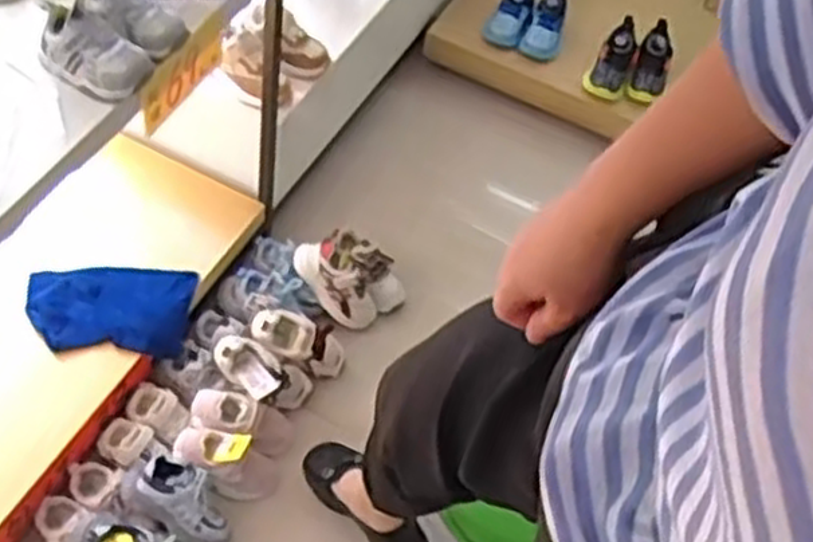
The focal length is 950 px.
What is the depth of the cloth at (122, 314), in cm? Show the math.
Opposite edges: (25, 308), (190, 316)
True size ≈ 25.4 cm
Apparent size = √((190 − 25)² + (316 − 308)²) = 165 px
Depth = focal length × true size / apparent size = 950 × 25.4 / 165 = 146.2 cm
